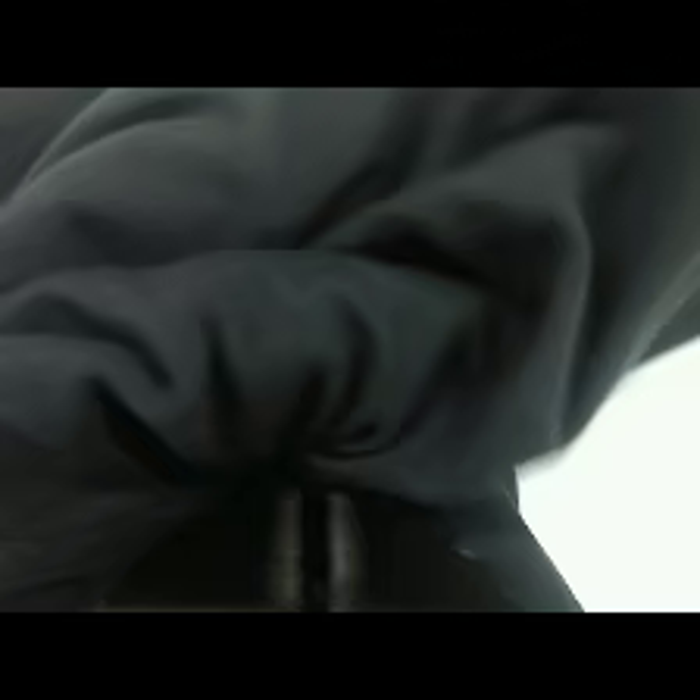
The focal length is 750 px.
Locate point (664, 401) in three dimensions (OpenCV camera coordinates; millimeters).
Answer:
(77, 9, 171)

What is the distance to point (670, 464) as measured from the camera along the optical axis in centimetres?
17.4

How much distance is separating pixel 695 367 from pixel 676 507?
34mm

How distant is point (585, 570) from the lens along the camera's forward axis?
0.182 m

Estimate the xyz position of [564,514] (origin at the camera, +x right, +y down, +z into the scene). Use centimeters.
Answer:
(5.7, 3.6, 18.0)

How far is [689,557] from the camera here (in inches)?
7.00

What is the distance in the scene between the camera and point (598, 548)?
181 mm

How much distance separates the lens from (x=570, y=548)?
18.1 cm

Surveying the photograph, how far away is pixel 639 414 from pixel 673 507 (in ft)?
0.081

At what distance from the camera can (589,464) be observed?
176 mm

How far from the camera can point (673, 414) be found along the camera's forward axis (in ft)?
0.562

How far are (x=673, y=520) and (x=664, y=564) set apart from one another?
11 mm

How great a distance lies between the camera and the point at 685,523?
0.578 feet

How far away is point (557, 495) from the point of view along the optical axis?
17.9 centimetres

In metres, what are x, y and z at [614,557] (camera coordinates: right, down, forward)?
(0.069, 0.047, 0.181)

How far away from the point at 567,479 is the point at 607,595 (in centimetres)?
3.1
